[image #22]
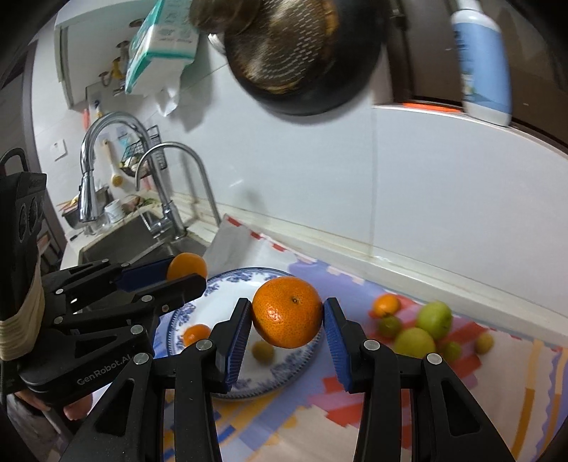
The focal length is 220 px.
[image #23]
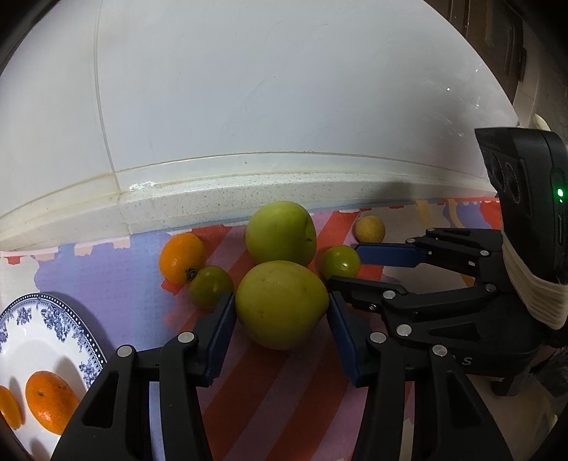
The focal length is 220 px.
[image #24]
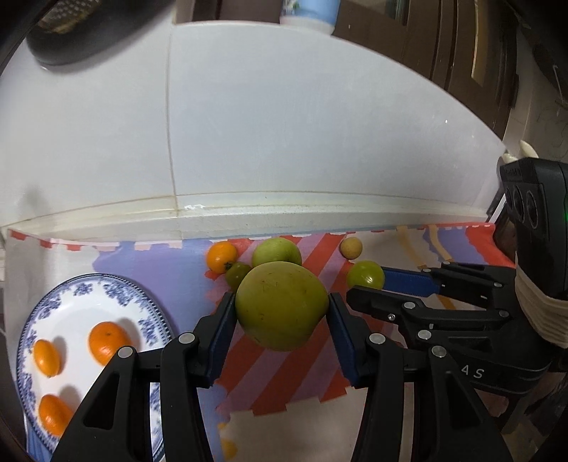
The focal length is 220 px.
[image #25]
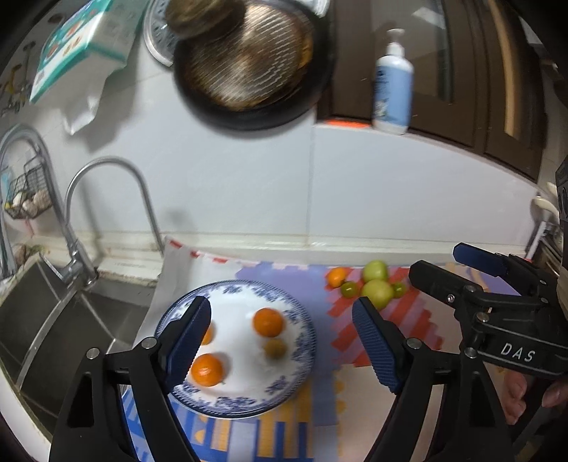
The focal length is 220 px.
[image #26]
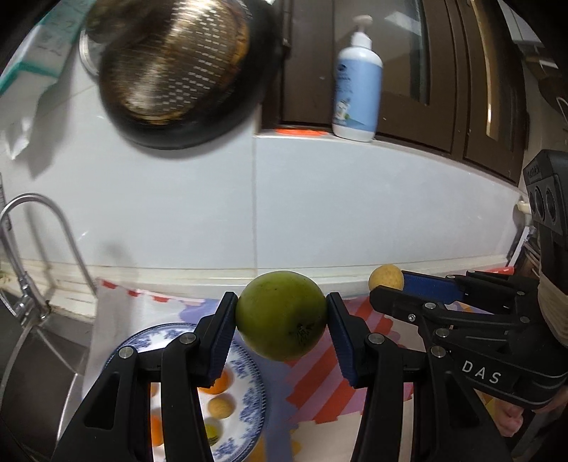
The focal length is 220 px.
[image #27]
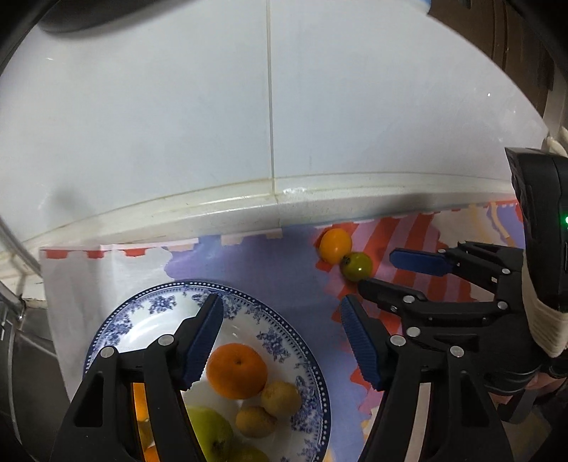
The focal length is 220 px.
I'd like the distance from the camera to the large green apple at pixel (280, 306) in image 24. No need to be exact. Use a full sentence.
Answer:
In camera coordinates, the large green apple at pixel (280, 306) in image 24 has a depth of 10 cm.
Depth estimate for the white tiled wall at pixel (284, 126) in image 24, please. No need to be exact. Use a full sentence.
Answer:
The scene depth at the white tiled wall at pixel (284, 126) in image 24 is 20 cm.
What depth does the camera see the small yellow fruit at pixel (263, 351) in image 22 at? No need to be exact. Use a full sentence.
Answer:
The small yellow fruit at pixel (263, 351) in image 22 appears at a camera distance of 23 cm.
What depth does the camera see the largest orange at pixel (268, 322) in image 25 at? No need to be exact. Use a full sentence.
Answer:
The picture puts the largest orange at pixel (268, 322) in image 25 at a depth of 26 cm.
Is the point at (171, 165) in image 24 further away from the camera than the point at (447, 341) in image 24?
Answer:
yes
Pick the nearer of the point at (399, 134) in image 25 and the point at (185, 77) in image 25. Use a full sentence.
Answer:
Between the point at (399, 134) in image 25 and the point at (185, 77) in image 25, the lens is nearest to the point at (185, 77) in image 25.
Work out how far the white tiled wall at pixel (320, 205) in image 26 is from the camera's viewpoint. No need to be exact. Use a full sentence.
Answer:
The white tiled wall at pixel (320, 205) in image 26 lies at roughly 28 cm from the camera.
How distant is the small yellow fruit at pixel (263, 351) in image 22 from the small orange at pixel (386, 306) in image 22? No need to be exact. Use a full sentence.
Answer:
The Euclidean distance from the small orange at pixel (386, 306) in image 22 to the small yellow fruit at pixel (263, 351) in image 22 measures 16 cm.
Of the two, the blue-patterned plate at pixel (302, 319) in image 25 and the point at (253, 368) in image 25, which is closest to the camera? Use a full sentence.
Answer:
Comparing the blue-patterned plate at pixel (302, 319) in image 25 with the point at (253, 368) in image 25, the nearer to the camera is the point at (253, 368) in image 25.
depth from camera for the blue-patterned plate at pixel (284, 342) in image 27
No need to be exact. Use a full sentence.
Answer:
The range from the camera to the blue-patterned plate at pixel (284, 342) in image 27 is 15 cm.
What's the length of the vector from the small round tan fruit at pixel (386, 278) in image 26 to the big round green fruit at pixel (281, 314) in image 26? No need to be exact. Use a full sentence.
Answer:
Measured in 3D, the distance from the small round tan fruit at pixel (386, 278) in image 26 to the big round green fruit at pixel (281, 314) in image 26 is 10 cm.
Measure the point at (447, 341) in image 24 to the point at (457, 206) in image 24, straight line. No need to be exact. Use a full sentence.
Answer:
The distance separating the point at (447, 341) in image 24 and the point at (457, 206) in image 24 is roughly 43 cm.
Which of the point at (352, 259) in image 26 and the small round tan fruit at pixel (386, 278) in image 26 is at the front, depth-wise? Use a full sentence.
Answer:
Looking at the point at (352, 259) in image 26 and the small round tan fruit at pixel (386, 278) in image 26, the camera sits closer to the small round tan fruit at pixel (386, 278) in image 26.
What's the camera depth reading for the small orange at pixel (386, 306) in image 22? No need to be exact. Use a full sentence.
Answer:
Relative to the camera, the small orange at pixel (386, 306) in image 22 sits at a depth of 25 cm.
